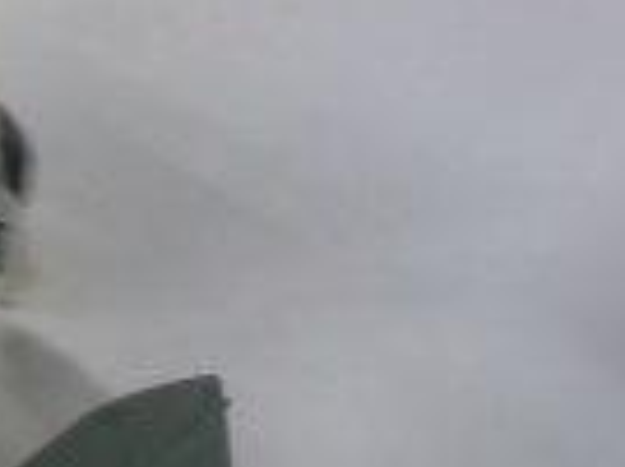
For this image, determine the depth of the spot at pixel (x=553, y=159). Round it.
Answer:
I'd say 23 cm.
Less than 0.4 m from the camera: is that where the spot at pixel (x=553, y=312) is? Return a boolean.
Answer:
True
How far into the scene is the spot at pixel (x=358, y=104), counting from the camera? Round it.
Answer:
The depth is 26 cm.
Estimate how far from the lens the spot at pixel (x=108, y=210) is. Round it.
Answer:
About 25 cm from the camera.
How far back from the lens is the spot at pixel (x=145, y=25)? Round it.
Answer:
Approximately 31 cm.
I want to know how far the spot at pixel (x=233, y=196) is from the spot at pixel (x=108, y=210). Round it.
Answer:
About 3 cm, straight-line.
